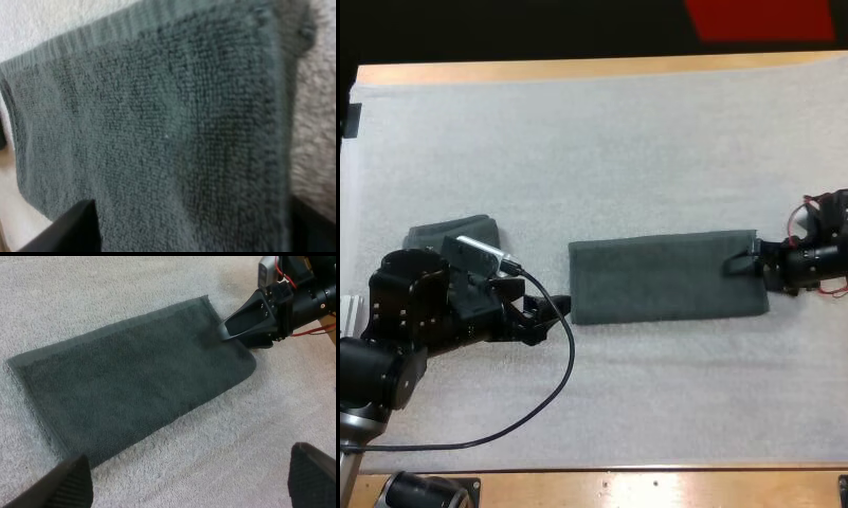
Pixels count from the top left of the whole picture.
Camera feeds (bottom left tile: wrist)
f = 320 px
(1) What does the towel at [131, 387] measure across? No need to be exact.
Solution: 143 mm
